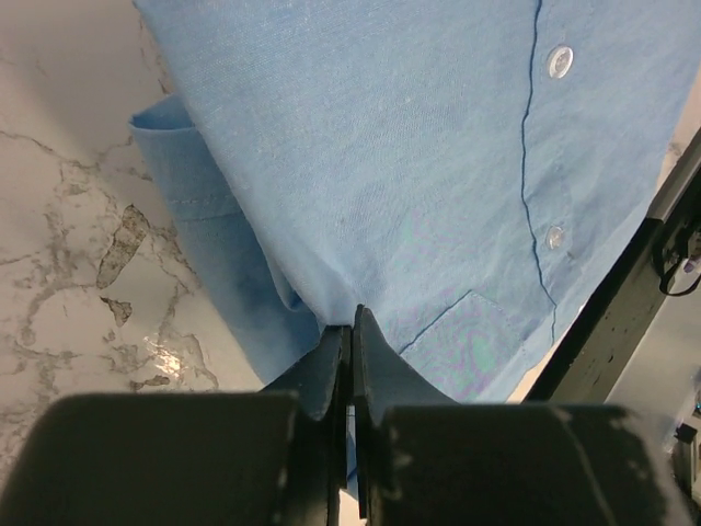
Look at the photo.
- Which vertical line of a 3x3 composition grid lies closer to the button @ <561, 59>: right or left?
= right
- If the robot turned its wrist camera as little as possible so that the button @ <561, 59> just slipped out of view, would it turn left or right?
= left
